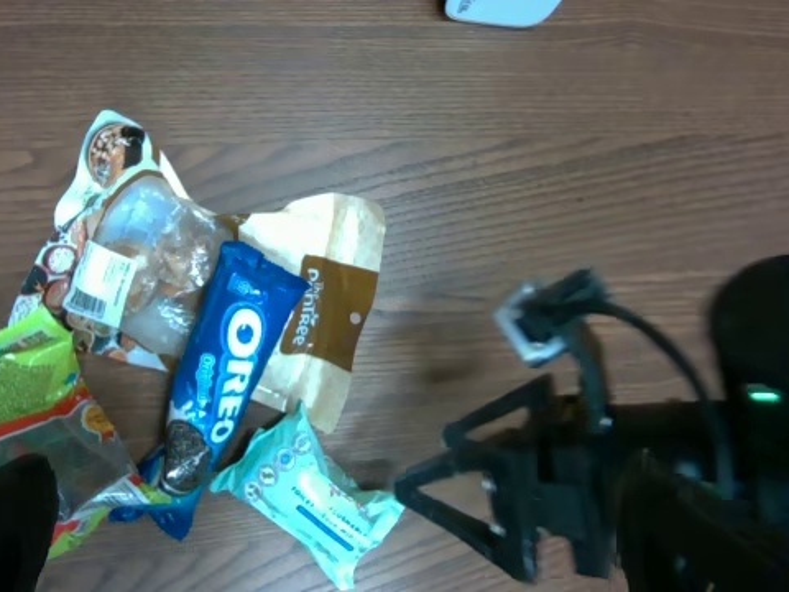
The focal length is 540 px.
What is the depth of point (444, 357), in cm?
41.1
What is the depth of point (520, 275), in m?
0.428
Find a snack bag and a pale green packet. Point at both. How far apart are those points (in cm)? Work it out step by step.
Snack bag: at (4, 405), depth ≈ 30.7 cm
Pale green packet: at (339, 517), depth ≈ 34.6 cm
Difference in the image plane ≈ 21.1 cm
Depth difference = 34.6 - 30.7 = 3.9 cm
Distance = sqrt(difference in the image plane^2 + depth difference^2) = sqrt(21.1^2 + 3.9^2) = 21.5 cm
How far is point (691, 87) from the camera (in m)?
0.471
